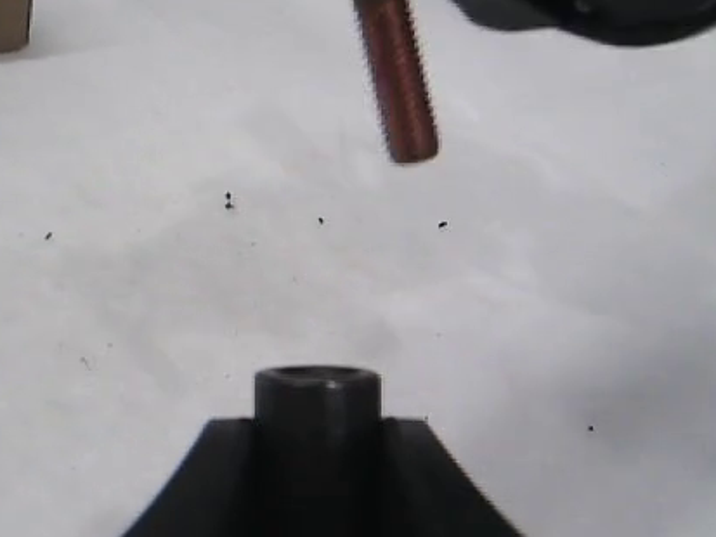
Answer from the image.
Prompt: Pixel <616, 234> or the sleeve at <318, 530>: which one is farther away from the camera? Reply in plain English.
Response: Pixel <616, 234> is the farther one.

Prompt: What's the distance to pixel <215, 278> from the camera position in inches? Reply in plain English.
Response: Around 13.0 in.

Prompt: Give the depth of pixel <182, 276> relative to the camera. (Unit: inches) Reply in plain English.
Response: Its depth is about 12.8 in.

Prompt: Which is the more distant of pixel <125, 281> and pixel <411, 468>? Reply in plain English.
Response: The more distant is pixel <125, 281>.

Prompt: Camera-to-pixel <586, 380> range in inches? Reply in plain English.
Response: Maybe 13.9 in.

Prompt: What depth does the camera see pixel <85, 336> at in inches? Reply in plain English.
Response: That's 11.3 in.

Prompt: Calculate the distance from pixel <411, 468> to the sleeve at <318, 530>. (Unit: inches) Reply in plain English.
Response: That's roughly 0.6 in.

